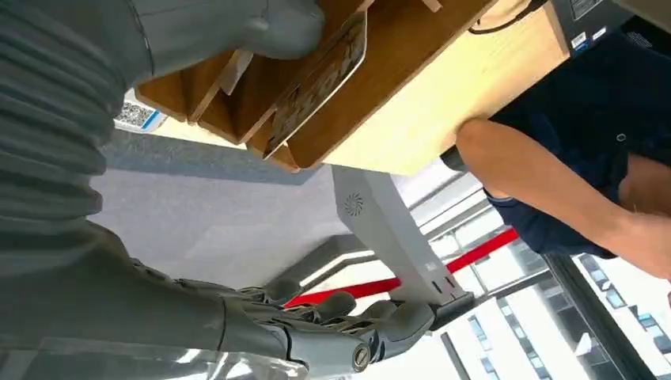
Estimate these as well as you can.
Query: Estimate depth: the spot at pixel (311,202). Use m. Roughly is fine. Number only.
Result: 2.4
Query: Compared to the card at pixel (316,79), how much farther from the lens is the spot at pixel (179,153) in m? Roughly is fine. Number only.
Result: 1.3
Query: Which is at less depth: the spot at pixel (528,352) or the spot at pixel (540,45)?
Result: spot at pixel (540,45)
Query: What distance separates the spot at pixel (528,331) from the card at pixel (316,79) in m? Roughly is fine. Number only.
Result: 3.9
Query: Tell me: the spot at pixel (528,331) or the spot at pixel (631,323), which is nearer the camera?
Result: spot at pixel (631,323)
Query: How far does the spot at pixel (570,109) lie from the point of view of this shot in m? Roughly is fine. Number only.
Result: 0.6
